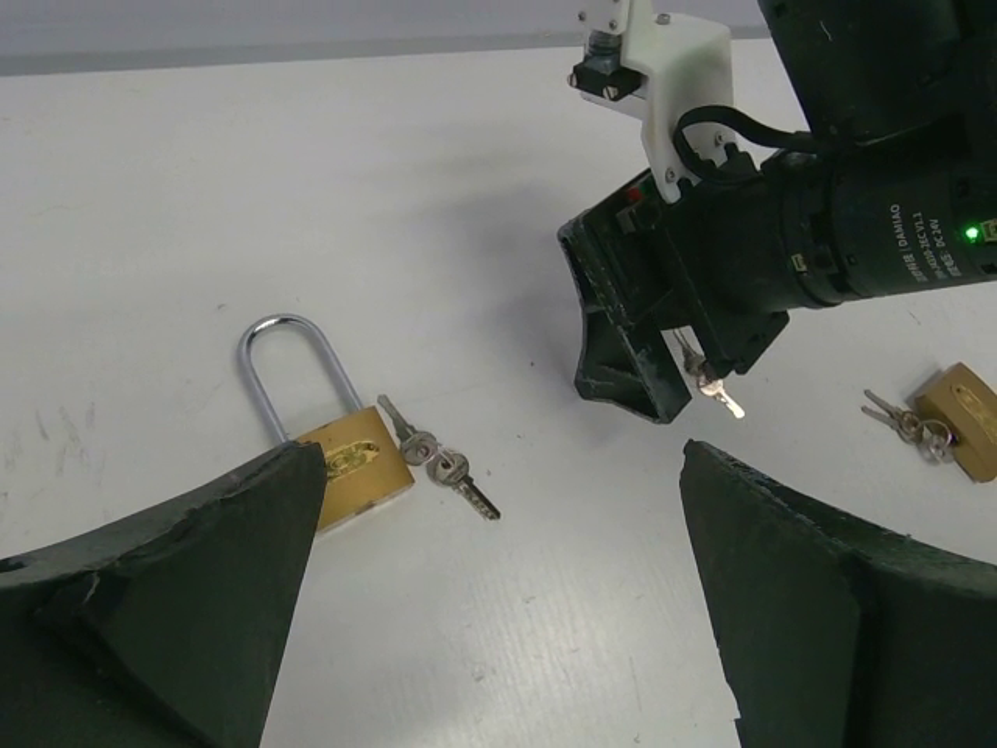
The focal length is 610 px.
| nearest fingertip candidate the key at [447, 468] vs the brass padlock at [960, 401] | the key |
